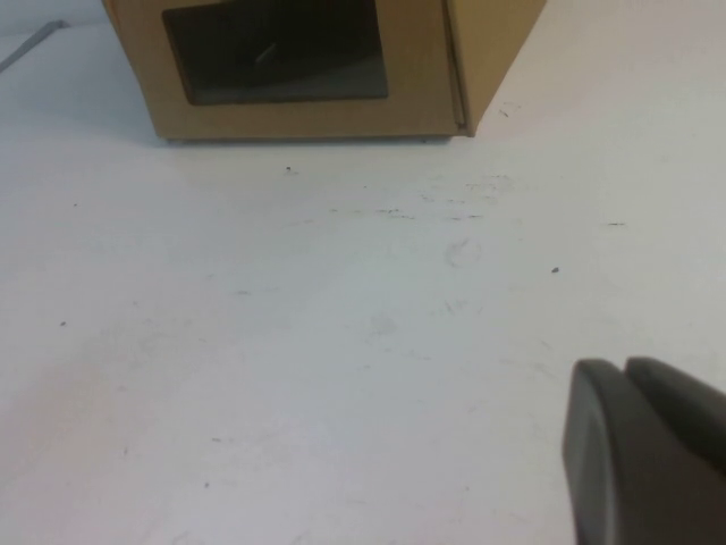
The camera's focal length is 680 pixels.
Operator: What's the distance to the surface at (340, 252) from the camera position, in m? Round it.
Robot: Somewhere near 0.42 metres.
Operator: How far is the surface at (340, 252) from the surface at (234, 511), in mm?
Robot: approx 179 millimetres
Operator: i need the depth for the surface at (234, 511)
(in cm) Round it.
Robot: Looks like 29 centimetres.
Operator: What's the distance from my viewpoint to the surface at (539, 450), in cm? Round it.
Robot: The depth is 28 centimetres.
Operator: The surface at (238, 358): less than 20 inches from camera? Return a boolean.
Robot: true
